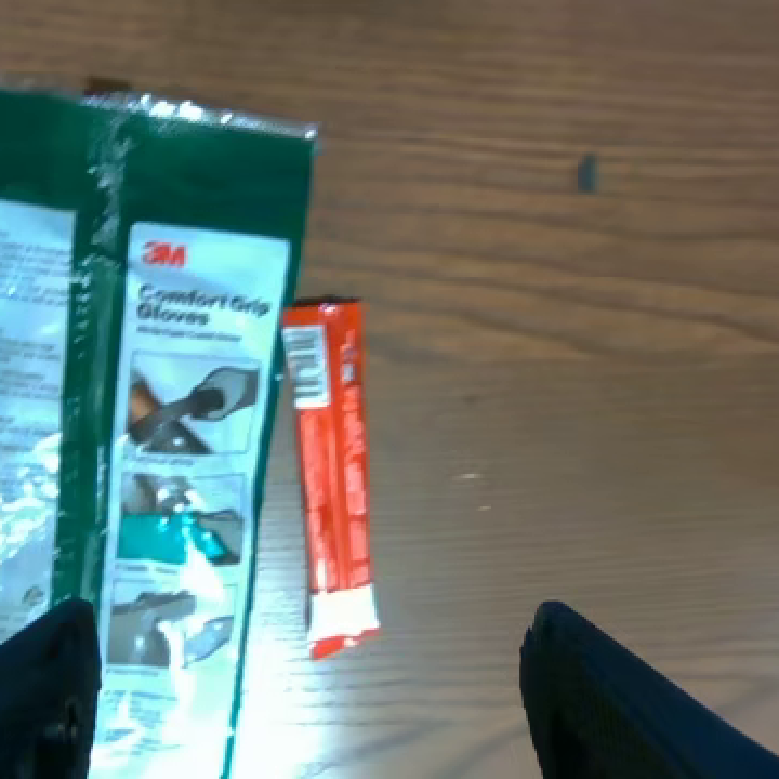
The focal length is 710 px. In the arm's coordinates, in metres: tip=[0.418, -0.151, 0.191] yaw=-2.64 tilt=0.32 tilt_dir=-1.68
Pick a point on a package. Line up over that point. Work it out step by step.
Package: at (115, 213)
Going straight down, the gripper lands at: (214, 383)
Gap right in the picture ≈ -0.036 m
Gap up in the picture ≈ 0.064 m
Picture right, in the arm's axes = (cos(yaw), sin(yaw)) = (cos(-2.64), sin(-2.64)) = (-0.877, -0.481)
Picture up, in the arm's axes = (-sin(yaw), cos(yaw)) = (0.481, -0.877)
Move = gap right × picture right + gap up × picture up = -0.036 × (-0.877, -0.481) + 0.064 × (0.481, -0.877) = (0.062, -0.039) m
New position = tip + move = (0.418, -0.151) + (0.062, -0.039) = (0.480, -0.190) m
Distance to move = √(0.062² + (-0.039)²) = 0.073 m
Lined up already (within 0.02 m)? 0.073 ≥ 0.02, so no
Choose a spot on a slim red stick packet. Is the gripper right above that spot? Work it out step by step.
Slim red stick packet: at (323, 325)
Going straight down, the gripper lands at: (214, 383)
Gap right in the picture ≈ 0.044 m
Gap up in the picture ≈ 0.022 m
Picture right, in the arm's axes = (cos(yaw), sin(yaw)) = (cos(-2.64), sin(-2.64)) = (-0.877, -0.481)
Picture up, in the arm's axes = (-sin(yaw), cos(yaw)) = (0.481, -0.877)
Move = gap right × picture right + gap up × picture up = 0.044 × (-0.877, -0.481) + 0.022 × (0.481, -0.877) = (-0.028, -0.040) m
New position = tip + move = (0.418, -0.151) + (-0.028, -0.040) = (0.390, -0.191) m
Distance to move = √((-0.028)² + (-0.040)²) = 0.049 m
Lined up (within 0.02 m)? 0.049 ≥ 0.02, so no
